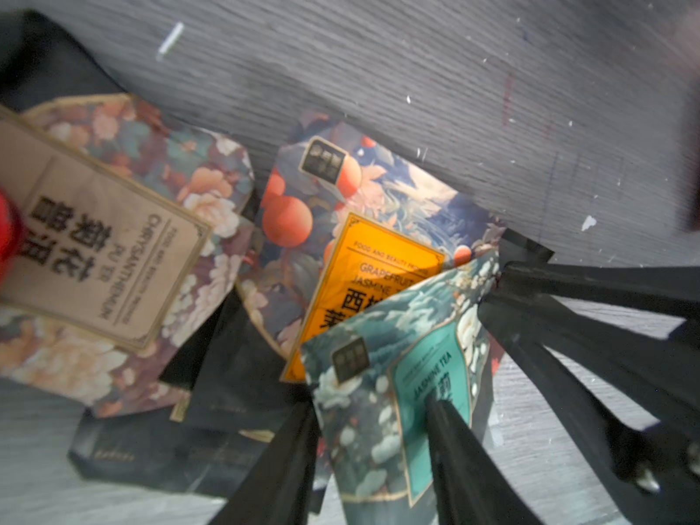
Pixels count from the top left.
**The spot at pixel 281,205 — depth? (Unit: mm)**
From the lens, the spot at pixel 281,205 is about 87 mm away.

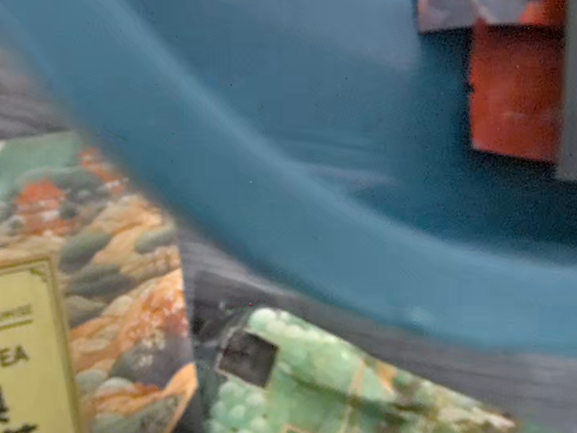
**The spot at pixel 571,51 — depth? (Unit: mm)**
From the lens, the spot at pixel 571,51 is about 105 mm away.

